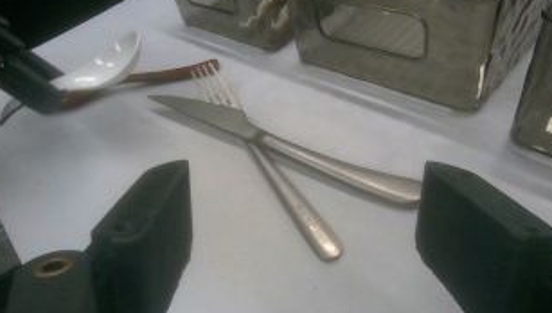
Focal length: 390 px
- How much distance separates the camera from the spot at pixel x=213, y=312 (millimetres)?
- 193 mm
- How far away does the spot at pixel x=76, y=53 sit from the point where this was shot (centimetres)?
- 44.9 cm
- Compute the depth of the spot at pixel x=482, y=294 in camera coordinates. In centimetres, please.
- 7.5 cm
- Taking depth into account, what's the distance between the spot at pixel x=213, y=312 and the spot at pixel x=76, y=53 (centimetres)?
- 38.0 cm
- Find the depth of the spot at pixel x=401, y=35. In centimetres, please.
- 24.5 cm
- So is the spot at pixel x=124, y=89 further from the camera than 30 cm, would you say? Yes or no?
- yes
